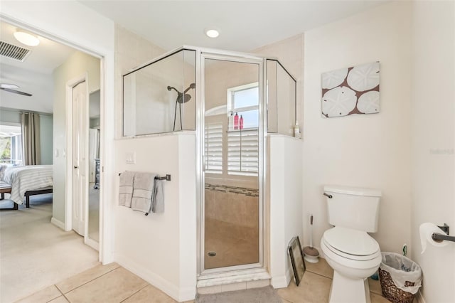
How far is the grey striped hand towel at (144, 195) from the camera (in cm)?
165.9
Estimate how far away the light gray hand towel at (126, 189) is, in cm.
179.1
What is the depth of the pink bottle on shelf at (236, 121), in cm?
209.0
